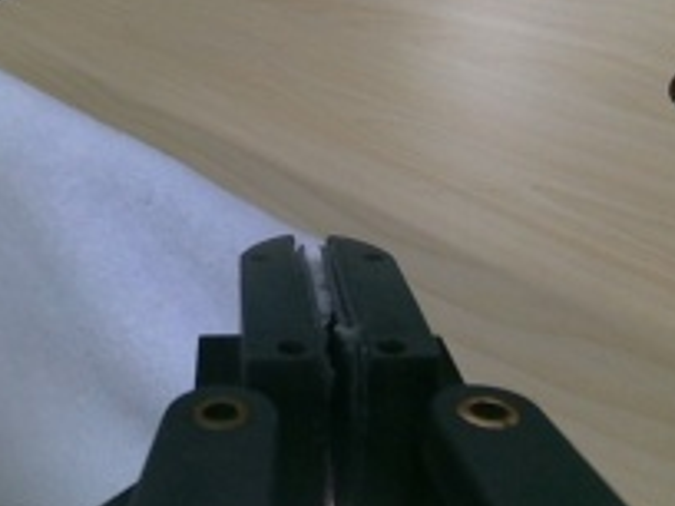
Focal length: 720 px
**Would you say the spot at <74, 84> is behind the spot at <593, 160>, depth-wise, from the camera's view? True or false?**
true

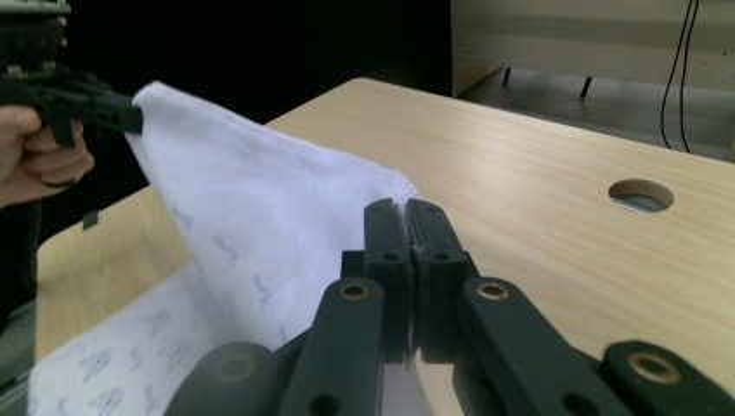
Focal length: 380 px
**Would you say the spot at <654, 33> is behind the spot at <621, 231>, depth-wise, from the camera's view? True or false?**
true

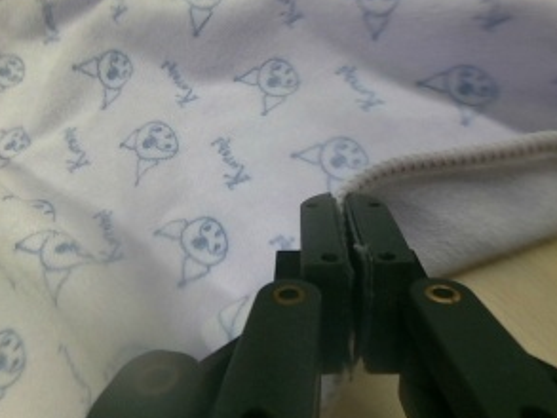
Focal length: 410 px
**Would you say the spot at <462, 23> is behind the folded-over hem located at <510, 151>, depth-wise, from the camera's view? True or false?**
true

